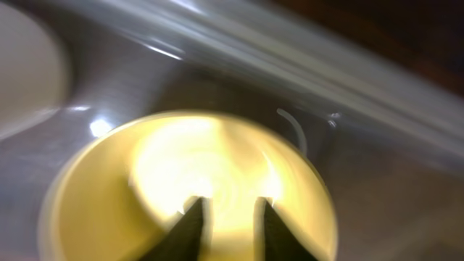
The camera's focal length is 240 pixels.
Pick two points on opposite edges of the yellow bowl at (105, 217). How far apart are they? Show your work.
Physical span ≈ 17.0 cm
Edges: (51, 186), (323, 186)
Apparent span = 323 - 51 = 272 px
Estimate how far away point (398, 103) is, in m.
0.140
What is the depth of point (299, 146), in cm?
14.4
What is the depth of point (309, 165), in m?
0.147
